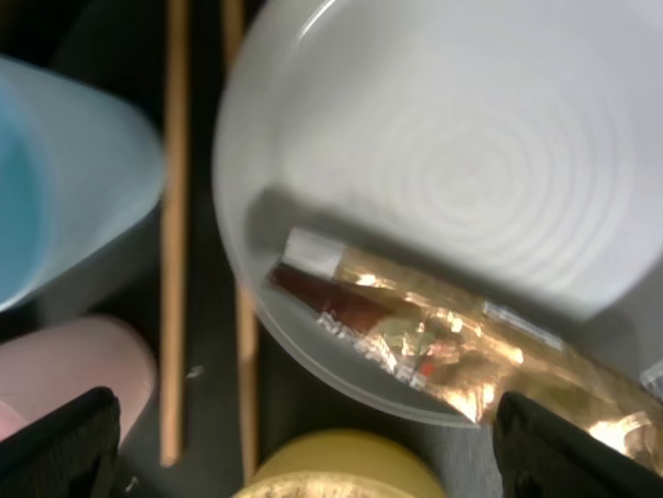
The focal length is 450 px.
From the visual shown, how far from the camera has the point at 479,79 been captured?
0.550 feet

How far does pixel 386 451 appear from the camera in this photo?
0.638ft

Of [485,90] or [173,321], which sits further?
[173,321]

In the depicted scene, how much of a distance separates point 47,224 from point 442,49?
143mm

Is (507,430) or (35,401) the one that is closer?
(507,430)

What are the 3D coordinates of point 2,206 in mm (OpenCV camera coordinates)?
(-123, -16, 158)

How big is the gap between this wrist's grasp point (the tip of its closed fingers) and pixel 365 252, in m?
0.09

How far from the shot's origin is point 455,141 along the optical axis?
17.4 centimetres

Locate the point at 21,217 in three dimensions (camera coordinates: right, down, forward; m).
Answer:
(-0.117, -0.012, 0.161)

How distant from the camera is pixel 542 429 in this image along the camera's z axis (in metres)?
0.08

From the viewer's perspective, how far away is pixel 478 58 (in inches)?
6.53

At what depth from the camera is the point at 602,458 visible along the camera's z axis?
0.219ft

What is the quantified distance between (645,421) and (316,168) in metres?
0.14

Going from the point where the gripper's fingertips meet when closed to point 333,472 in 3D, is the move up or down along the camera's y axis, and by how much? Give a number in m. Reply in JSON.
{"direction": "down", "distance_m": 0.051}

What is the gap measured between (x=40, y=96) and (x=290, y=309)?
122 mm

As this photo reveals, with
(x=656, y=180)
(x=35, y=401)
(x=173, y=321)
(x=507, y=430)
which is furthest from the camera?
(x=173, y=321)

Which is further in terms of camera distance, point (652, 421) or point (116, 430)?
point (652, 421)

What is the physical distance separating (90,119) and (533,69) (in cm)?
15.2

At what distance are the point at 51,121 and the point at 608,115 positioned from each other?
181 mm

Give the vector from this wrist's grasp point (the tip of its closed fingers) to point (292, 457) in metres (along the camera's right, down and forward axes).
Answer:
(-0.011, 0.055, 0.097)

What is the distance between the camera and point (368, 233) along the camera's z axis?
18.8 cm

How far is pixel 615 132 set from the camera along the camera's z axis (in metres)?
0.17

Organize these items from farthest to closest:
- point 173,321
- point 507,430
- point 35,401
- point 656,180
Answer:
1. point 173,321
2. point 656,180
3. point 35,401
4. point 507,430

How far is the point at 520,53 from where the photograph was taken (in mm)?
164

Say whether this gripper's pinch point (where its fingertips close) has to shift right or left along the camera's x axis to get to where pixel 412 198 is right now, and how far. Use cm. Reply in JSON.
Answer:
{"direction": "right", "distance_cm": 3.8}

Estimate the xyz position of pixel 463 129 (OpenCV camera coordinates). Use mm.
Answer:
(50, -45, 173)

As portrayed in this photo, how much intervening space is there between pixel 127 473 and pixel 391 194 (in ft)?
0.69
